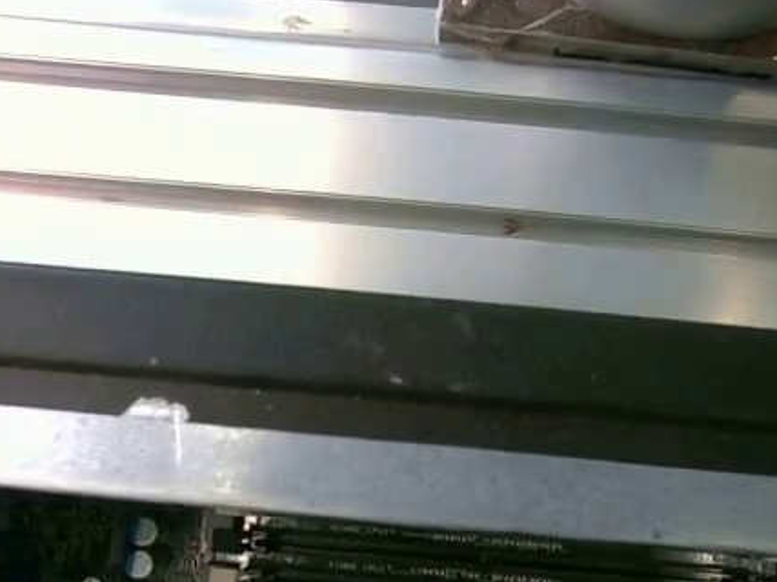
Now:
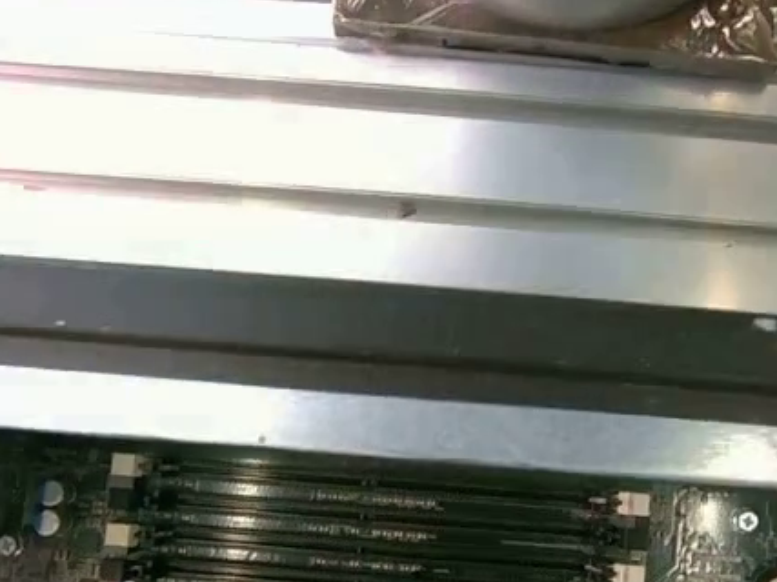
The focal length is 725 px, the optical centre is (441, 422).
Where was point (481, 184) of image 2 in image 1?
[591, 200]
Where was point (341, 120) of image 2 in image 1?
[444, 131]
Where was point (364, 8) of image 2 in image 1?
[473, 12]
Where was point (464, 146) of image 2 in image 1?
[575, 159]
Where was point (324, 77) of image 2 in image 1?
[427, 84]
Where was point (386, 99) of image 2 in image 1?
[493, 108]
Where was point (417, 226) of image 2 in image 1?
[522, 244]
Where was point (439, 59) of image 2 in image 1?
[549, 67]
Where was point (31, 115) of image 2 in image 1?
[113, 121]
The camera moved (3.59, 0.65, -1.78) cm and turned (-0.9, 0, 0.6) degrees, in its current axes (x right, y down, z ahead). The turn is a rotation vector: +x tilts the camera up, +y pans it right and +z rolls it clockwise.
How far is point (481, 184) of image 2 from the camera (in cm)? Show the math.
Same point in image 1: (591, 200)
Lens distortion: small
With the camera's turn undone = (591, 200) rotated by (0.9, 0, -0.6) degrees = (589, 186)
Shift in x = 589 − 481 = 108 px
Pixels from centre = 589 − 441 = 148 px
Depth = (focal length × move right − pixels from centre × move ahead) / shift = (725 × 3.59 − 148 × (-1.78)) / 108 = (2602.75 − (-263.44)) / 108 = 2866.19 / 108 = 26.5 cm
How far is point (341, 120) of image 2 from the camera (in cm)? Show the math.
Same point in image 1: (444, 131)
Lens distortion: small
With the camera's turn undone = (444, 131) rotated by (0.9, 0, -0.6) degrees = (441, 118)
Shift in x = 441 − 341 = 100 px
Pixels from centre = 441 − 441 = 0 px
Depth = (focal length × move right − pixels from centre × move ahead) / shift = (725 × 3.59 − 0 × (-1.78)) / 100 = (2602.75 − 0) / 100 = 2602.75 / 100 = 26.0 cm
